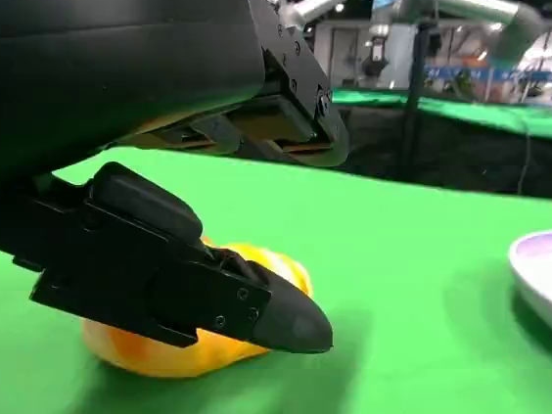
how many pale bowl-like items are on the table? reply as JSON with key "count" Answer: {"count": 1}
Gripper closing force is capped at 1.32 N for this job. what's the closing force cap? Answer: 1.32 N
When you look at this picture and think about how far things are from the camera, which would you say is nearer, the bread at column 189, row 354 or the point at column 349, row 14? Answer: The bread at column 189, row 354
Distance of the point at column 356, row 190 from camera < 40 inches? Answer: Yes
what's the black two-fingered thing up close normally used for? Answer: It's used to grasp and hold objects.
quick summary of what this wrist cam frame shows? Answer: A black robot gripper is over an orange-and-cream rounded object on a green surface, with part of a pale bowl-like item at the right edge and a blurry indoor workspace behind.
